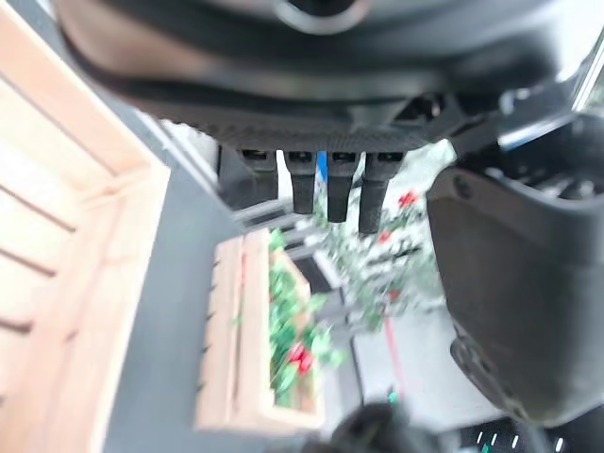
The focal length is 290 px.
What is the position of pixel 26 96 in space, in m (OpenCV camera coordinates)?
(-0.313, -0.148, 0.305)

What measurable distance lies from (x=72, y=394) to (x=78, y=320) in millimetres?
78

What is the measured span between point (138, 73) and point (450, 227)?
0.079 metres

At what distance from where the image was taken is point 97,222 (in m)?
0.385

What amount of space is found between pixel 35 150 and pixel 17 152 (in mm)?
19

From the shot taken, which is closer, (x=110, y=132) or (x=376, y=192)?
(x=376, y=192)

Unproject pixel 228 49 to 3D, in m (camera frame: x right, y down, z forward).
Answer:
(-0.014, -0.029, 0.045)

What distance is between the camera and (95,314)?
305 millimetres

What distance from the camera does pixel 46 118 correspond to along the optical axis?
0.325 metres

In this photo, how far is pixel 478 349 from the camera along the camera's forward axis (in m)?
0.104

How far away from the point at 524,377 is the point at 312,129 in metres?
0.106

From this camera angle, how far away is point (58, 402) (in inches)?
10.11

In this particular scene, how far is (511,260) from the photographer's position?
6.8 cm

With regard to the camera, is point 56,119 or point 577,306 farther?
point 56,119

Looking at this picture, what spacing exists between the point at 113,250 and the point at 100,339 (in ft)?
0.367

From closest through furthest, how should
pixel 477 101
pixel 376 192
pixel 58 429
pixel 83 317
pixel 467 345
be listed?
pixel 477 101
pixel 467 345
pixel 376 192
pixel 58 429
pixel 83 317

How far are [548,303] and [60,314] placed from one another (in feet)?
1.402

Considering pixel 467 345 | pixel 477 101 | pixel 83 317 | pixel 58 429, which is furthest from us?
pixel 83 317

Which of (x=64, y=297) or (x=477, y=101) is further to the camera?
(x=64, y=297)

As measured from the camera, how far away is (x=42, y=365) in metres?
0.284

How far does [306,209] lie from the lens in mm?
173

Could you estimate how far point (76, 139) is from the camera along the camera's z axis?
13.73 inches

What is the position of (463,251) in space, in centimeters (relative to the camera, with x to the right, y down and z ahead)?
(4.2, 0.5, 8.0)
